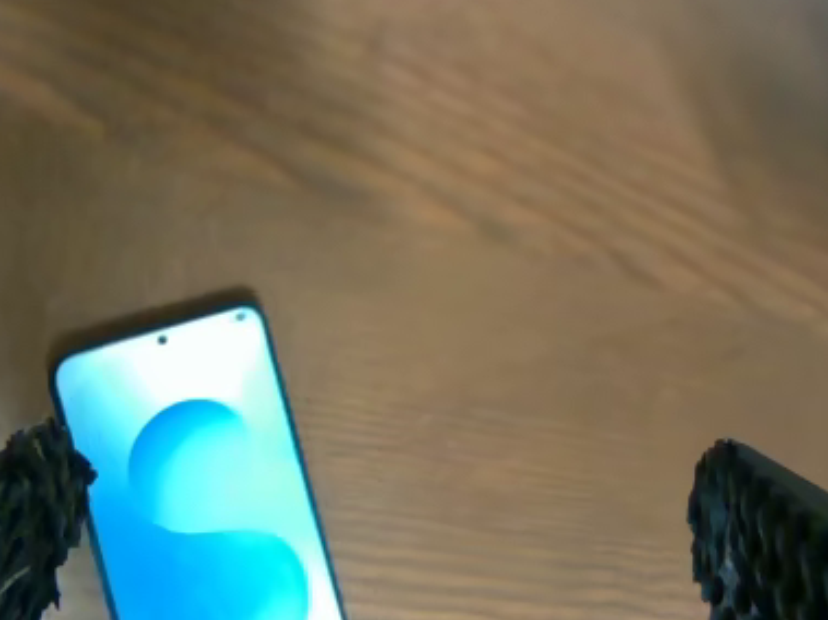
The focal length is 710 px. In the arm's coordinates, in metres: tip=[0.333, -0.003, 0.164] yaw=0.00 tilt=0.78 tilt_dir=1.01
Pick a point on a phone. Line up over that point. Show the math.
Phone: pixel (171, 402)
Going straight down, the gripper lands at: (157, 406)
Offset right in the picture ~ 0.005 m
Offset up in the picture ~ 0.001 m
Picture right, in the arm's axes = (cos(yaw), sin(yaw)) = (cos(0.00), sin(0.00)) = (1.000, 0.000)
Picture up, in the arm's axes = (-sin(yaw), cos(yaw)) = (0.000, 1.000)
Move = offset right * picture right + offset up * picture up = 0.005 * (1.000, 0.000) + 0.001 * (0.000, 1.000) = (0.005, 0.001) m
Target = tip + move = (0.333, -0.003) + (0.005, 0.001) = (0.338, -0.002) m
Length of the move = sqrt(0.005**2 + 0.001**2) = 0.005 m
Lined up before the move (within 0.02 m)? 0.005 < 0.02, so yes
